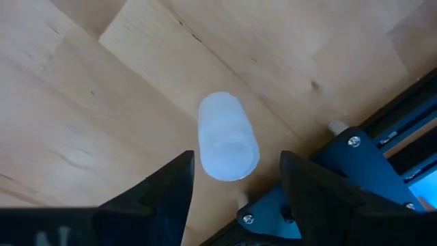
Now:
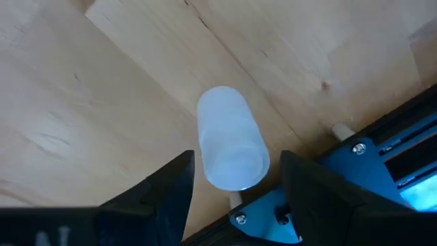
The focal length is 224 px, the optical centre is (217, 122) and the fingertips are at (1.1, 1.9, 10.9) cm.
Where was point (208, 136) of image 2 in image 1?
[205, 133]
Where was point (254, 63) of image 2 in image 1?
[246, 70]
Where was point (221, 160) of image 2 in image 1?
[217, 154]
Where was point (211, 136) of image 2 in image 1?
[208, 133]
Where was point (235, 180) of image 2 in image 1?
[230, 170]
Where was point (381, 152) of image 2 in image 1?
[379, 144]
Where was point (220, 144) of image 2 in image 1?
[215, 138]
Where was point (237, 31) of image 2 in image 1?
[227, 42]
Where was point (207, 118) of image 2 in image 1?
[205, 118]
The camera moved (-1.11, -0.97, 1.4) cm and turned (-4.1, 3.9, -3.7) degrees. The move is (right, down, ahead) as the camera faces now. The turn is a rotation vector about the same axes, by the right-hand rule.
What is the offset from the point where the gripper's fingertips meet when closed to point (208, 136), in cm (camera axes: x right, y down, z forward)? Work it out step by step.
Match in image 1: (205, 133)
Lens distortion: small
Corrected for the turn = (205, 133) rotated by (4.1, -3.9, 3.7) degrees = (189, 116)
Parallax in y = 116 - 136 = -20 px
Pixels from centre = 116 - 122 = -6 px
Depth = (focal length * move down - pixels from centre * move ahead) / parallax = (224 * (-0.97) - (-6) * 1.4) / (-20) = (-217.28 - (-8.4)) / (-20) = -208.88 / (-20) = 10.4 cm
Right of the camera = (x - centre x) * depth / focal length = (208 - 217) * 10.4 / 224 = -0.4 cm
Down from the camera = (y - centre y) * depth / focal length = (136 - 122) * 10.4 / 224 = 0.7 cm
From the fingertips = (right, down, depth) - fingertips = (-0.4, 0.7, 10.4) - (1.1, 1.9, 10.9) = (-1.5, -1.2, -0.5) cm
If I closed now, would that point be between the fingertips? maybe
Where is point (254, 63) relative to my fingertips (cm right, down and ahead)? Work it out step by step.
Match in image 1: (246, 70)
Lens distortion: small
Corrected for the turn = (246, 70) rotated by (4.1, -3.9, 3.7) degrees = (235, 55)
Parallax in x = 235 - 254 = -19 px
Pixels from centre = 235 - 217 = 18 px
Depth = (focal length * move right - pixels from centre * move ahead) / parallax = (224 * (-1.11) - 18 * 1.4) / (-19) = (-248.64 - 25.2) / (-19) = -273.84 / (-19) = 14.4 cm
Right of the camera = (x - centre x) * depth / focal length = (254 - 217) * 14.4 / 224 = 2.4 cm
Down from the camera = (y - centre y) * depth / focal length = (63 - 122) * 14.4 / 224 = -3.8 cm
From the fingertips = (right, down, depth) - fingertips = (2.4, -3.8, 14.4) - (1.1, 1.9, 10.9) = (1.3, -5.7, 3.5) cm
If I closed now, would that point be between the fingertips? no
